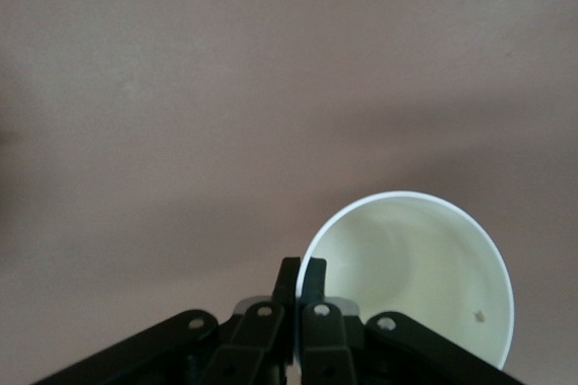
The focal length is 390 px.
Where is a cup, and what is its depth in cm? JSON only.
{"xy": [406, 252], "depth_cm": 20.3}
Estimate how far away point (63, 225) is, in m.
0.347
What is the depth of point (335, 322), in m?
0.113
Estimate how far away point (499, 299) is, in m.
0.149
